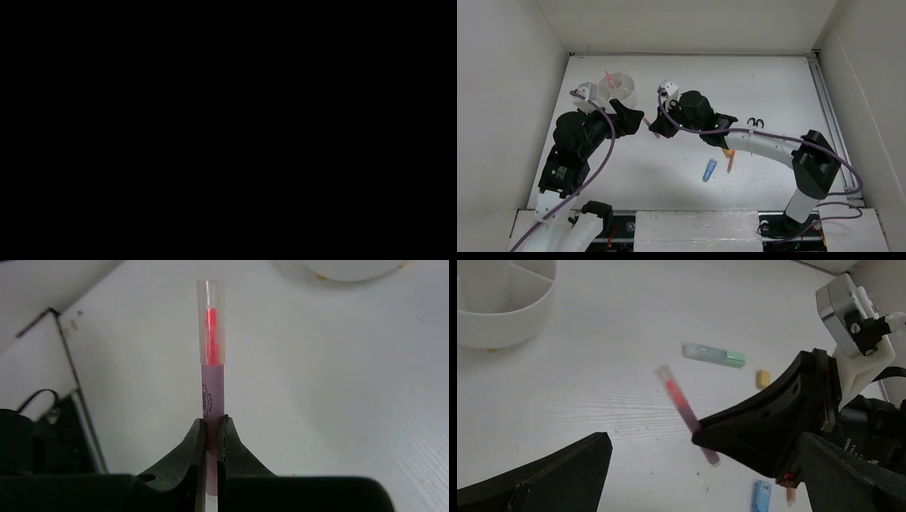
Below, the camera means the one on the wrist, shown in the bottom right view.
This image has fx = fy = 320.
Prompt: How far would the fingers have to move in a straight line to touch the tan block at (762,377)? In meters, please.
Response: That's about 0.444m.

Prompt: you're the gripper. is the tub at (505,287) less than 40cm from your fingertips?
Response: yes

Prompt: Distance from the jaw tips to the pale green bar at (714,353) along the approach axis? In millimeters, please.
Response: The pale green bar at (714,353): 323mm.

